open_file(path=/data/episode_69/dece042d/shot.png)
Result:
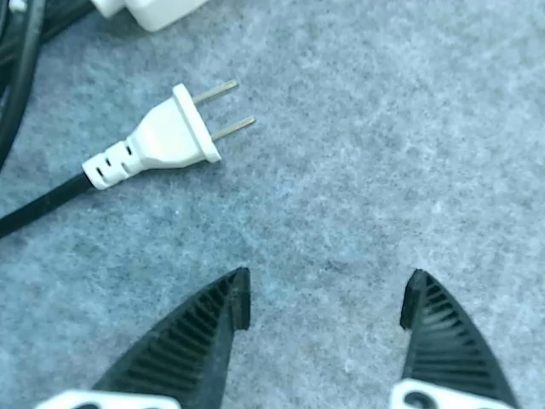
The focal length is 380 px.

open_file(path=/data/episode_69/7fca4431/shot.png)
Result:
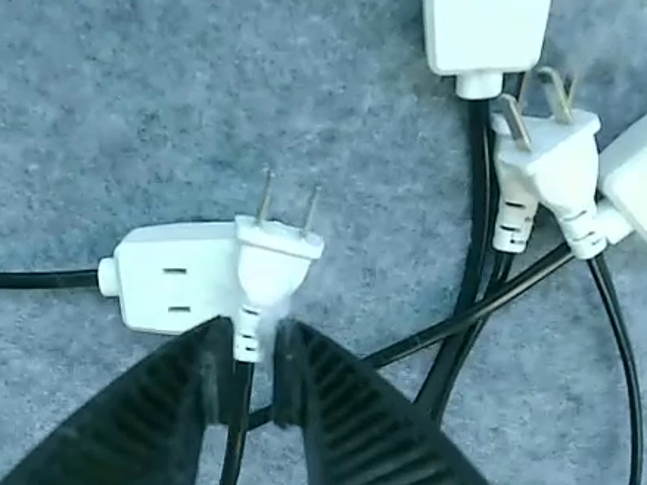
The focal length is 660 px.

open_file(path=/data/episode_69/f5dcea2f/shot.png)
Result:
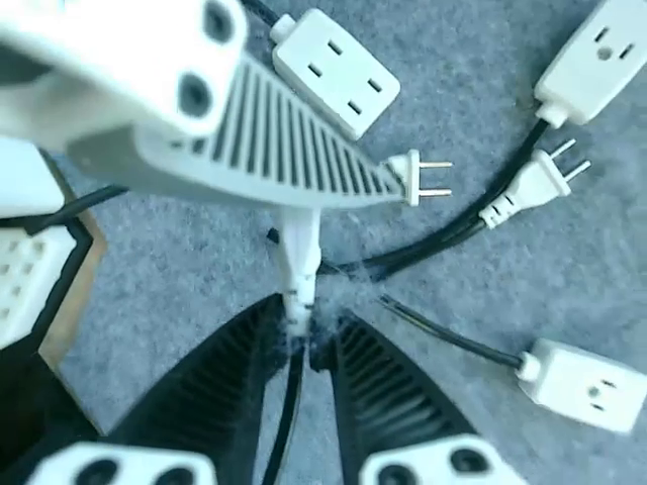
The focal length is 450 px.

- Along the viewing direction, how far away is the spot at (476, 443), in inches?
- 3.2 inches
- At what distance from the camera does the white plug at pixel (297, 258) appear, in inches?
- 4.6 inches
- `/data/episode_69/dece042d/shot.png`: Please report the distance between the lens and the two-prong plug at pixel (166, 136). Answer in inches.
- 4.5 inches
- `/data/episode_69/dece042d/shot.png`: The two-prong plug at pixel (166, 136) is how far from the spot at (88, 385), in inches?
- 3.1 inches
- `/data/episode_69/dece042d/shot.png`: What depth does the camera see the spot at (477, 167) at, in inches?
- 5.2 inches
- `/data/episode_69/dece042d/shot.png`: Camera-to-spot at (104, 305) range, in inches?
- 4.7 inches
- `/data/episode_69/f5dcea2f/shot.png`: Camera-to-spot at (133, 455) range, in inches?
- 3.0 inches
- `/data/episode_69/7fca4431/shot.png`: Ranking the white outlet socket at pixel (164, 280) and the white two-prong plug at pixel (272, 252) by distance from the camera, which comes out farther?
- the white outlet socket
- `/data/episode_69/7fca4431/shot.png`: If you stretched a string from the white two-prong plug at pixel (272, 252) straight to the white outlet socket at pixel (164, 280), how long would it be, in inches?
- 1.7 inches
